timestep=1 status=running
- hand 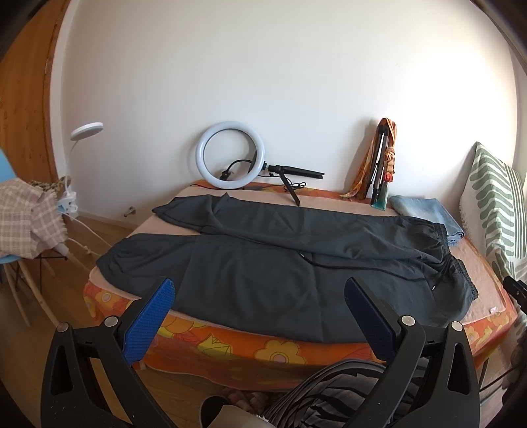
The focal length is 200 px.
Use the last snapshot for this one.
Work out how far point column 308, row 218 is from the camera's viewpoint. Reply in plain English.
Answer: About 50.7 cm from the camera.
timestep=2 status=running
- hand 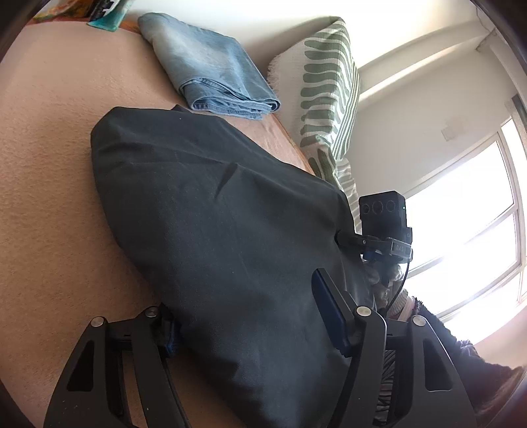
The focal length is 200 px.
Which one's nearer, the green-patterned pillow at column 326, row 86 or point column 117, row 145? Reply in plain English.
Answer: The nearer one is point column 117, row 145.
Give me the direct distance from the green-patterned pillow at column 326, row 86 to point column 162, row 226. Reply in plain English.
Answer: Estimated: 60.7 cm.
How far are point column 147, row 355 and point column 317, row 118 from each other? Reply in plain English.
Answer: My estimate is 61.5 cm.
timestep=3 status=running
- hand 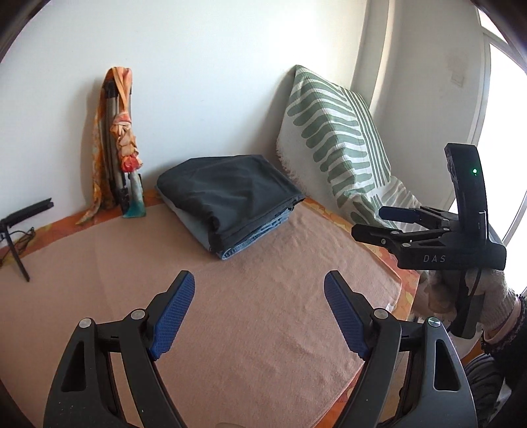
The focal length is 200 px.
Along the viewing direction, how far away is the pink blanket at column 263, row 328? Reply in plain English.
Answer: 26.9 cm, roughly.
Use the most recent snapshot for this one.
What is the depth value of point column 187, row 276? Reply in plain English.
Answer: Close to 10.4 cm.
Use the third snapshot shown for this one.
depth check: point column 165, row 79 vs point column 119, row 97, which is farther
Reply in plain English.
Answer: That's point column 165, row 79.
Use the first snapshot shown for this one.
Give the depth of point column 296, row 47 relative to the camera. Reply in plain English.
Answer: Roughly 50.9 cm.
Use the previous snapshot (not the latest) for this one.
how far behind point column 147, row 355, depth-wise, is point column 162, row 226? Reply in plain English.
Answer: 4.0 cm more distance.
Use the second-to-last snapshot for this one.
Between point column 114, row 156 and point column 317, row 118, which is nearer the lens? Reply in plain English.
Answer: Looks like point column 114, row 156.
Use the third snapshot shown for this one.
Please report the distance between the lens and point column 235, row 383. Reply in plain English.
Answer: About 19.6 cm.
